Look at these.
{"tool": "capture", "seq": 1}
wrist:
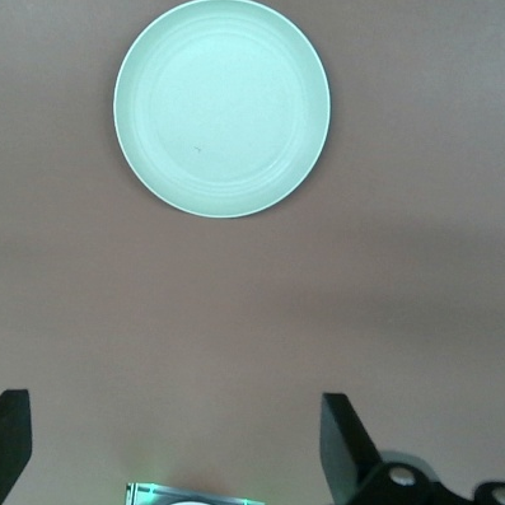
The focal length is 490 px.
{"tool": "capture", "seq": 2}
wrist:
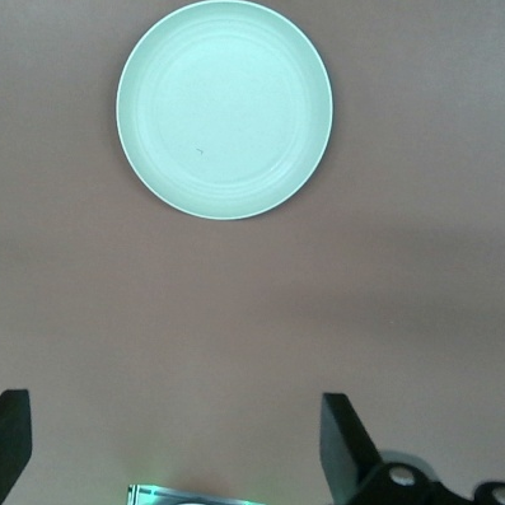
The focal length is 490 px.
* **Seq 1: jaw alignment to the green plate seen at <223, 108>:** right: 3 centimetres, up: 14 centimetres
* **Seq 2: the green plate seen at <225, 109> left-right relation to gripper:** right
